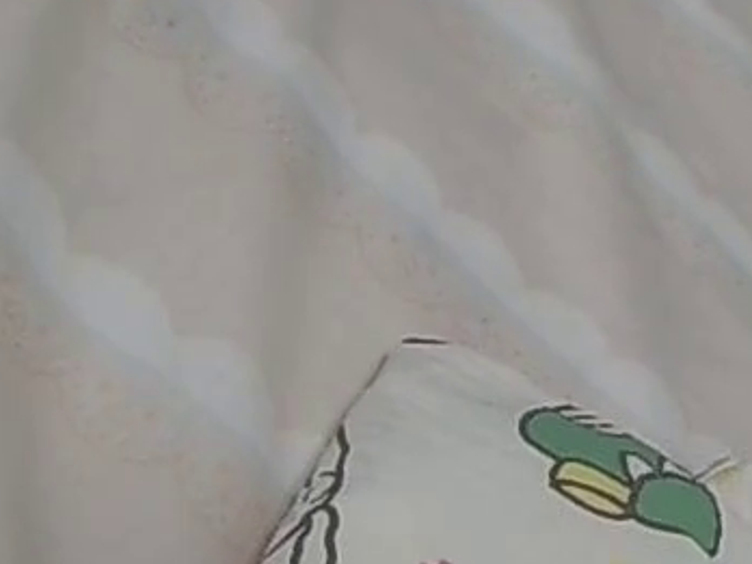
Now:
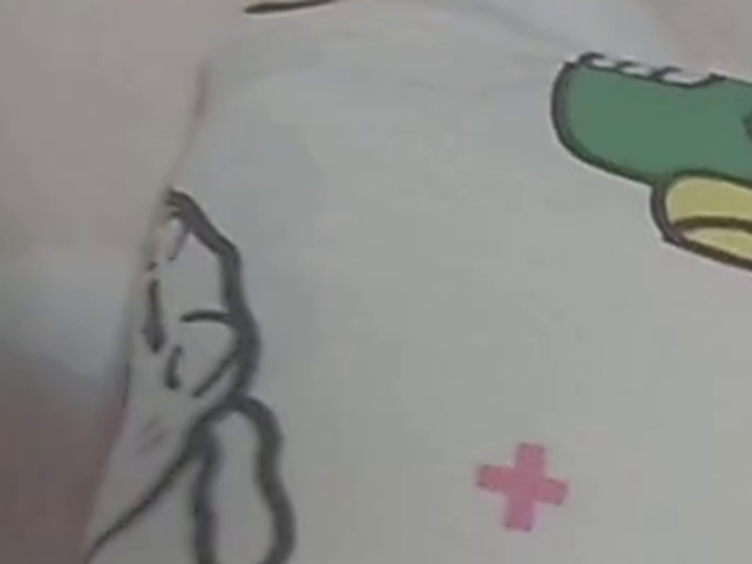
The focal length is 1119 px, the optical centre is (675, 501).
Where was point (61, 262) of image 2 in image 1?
[296, 437]
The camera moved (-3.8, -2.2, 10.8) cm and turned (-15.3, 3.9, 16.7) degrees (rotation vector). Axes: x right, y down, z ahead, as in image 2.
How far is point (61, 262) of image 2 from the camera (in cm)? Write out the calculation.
In image 1: (296, 437)
Lens distortion: too large to triangulate
Depth ~ 10.8 cm
